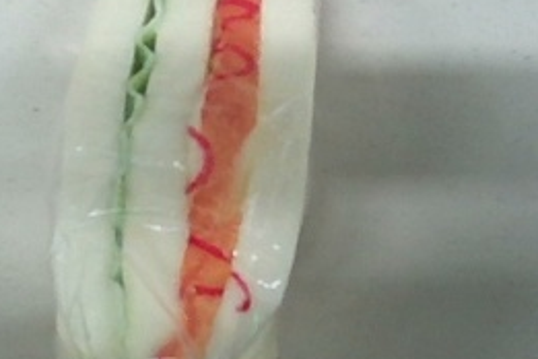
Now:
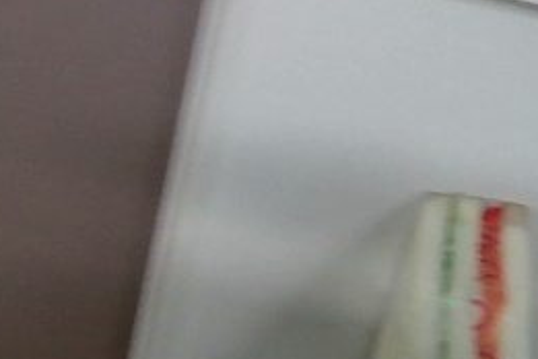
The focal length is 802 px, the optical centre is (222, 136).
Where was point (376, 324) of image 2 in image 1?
hidden
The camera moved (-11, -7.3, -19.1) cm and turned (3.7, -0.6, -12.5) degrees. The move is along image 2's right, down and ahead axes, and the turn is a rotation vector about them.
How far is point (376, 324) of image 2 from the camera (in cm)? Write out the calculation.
Match in image 1: hidden, so can't triangulate
Estimated depth ~ 39.8 cm
